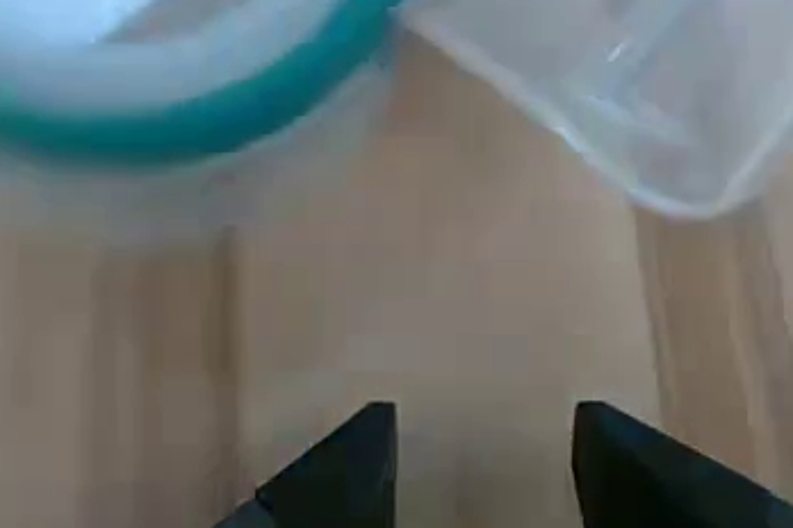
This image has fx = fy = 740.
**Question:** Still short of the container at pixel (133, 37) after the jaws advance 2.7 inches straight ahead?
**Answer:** Nope.

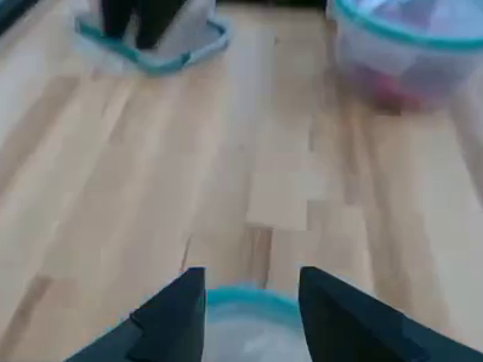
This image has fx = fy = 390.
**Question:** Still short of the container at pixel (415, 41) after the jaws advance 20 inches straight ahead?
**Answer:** Nope.

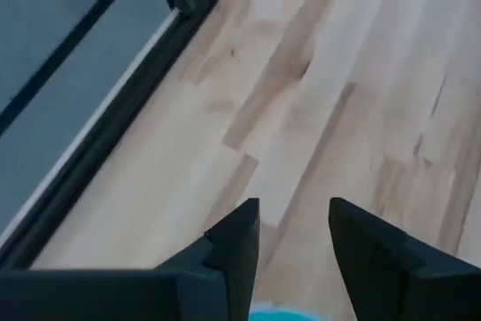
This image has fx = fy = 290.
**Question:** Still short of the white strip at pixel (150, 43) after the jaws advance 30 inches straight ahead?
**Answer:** Nope.

